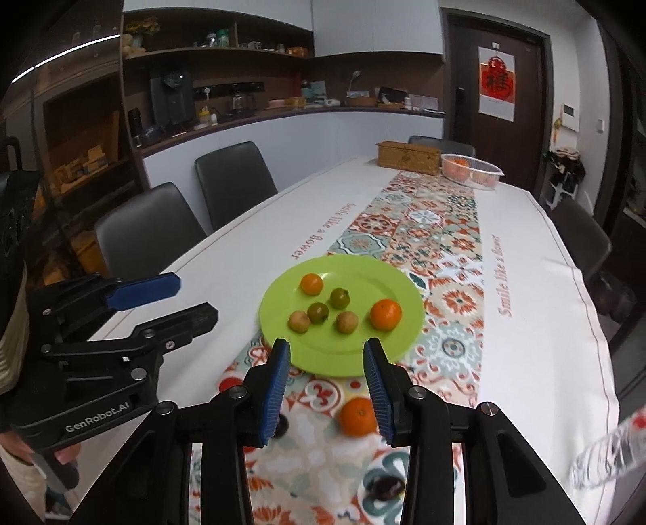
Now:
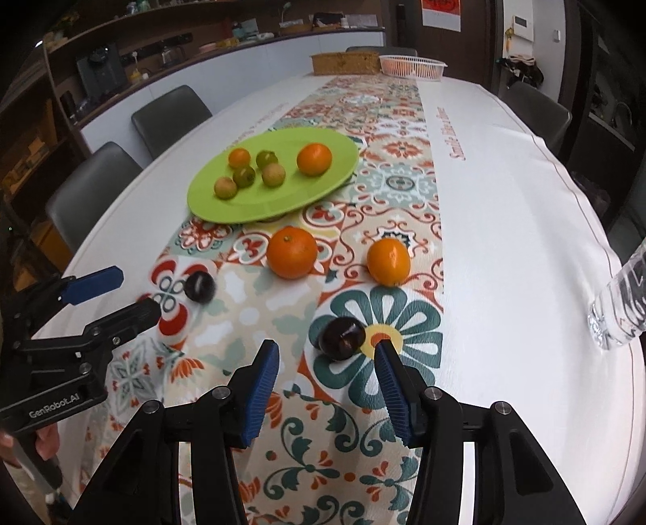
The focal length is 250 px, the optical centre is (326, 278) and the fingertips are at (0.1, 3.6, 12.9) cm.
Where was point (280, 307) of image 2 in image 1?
[343, 455]
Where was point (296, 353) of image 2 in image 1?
[351, 490]
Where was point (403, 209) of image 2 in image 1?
[451, 379]
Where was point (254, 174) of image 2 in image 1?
[328, 313]
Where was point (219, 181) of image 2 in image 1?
[294, 314]
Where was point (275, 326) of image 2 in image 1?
[337, 469]
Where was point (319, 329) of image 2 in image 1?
[371, 478]
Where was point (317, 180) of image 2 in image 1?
[385, 337]
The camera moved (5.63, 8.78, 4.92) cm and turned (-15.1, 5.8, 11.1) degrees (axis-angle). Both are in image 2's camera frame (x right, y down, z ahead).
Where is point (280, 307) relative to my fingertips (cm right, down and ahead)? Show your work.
Same point in image 1: (343, 455)
Lens distortion: too large to triangulate
Depth ≈ 18.4 cm
Right of the camera = (x − centre x) × depth / focal length = (280 − 326) × 18.4 / 250 = -3.4 cm
Down from the camera = (y − centre y) × depth / focal length = (307 − 278) × 18.4 / 250 = 2.1 cm
Offset = (right, down, depth) − fingertips = (-3.4, 2.1, 18.4) − (0.1, 3.6, 12.9) = (-3.5, -1.5, 5.5) cm
If I closed now, would that point be between the fingertips? no
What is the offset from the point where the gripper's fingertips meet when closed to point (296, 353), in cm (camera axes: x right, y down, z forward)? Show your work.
Same point in image 1: (351, 490)
Lens distortion: too large to triangulate
Depth ≈ 16.2 cm
Right of the camera ≈ -2.0 cm
Down from the camera ≈ 5.1 cm
Offset = (right, down, depth) − fingertips = (-2.0, 5.1, 16.2) − (0.1, 3.6, 12.9) = (-2.1, 1.5, 3.3) cm
If I closed now, would that point be between the fingertips? no
